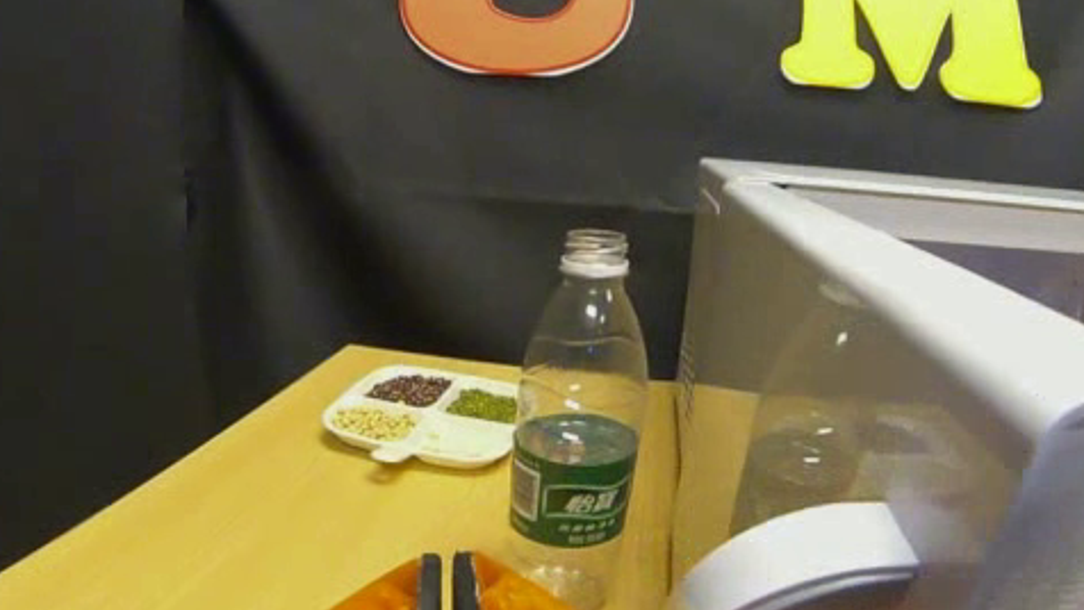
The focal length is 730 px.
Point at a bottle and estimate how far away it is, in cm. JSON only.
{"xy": [581, 388], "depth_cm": 30.9}
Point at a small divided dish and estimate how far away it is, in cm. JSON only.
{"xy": [390, 417], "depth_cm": 55.5}
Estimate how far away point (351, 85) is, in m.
0.780
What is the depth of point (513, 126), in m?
0.777
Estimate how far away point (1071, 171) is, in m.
0.630
